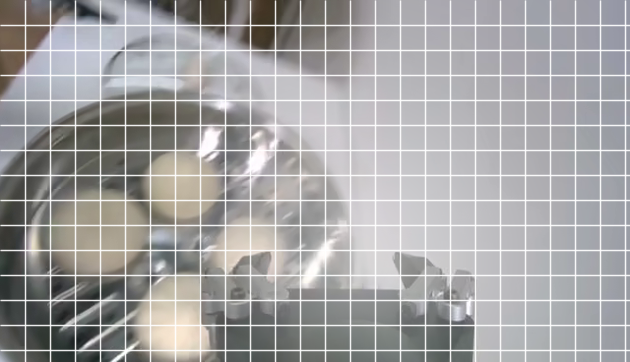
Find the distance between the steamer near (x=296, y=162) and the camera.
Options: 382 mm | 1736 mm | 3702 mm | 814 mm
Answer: 382 mm
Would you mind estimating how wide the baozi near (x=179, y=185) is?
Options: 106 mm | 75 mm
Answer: 75 mm
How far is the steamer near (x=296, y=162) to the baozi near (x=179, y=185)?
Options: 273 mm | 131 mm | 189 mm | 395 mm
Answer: 131 mm
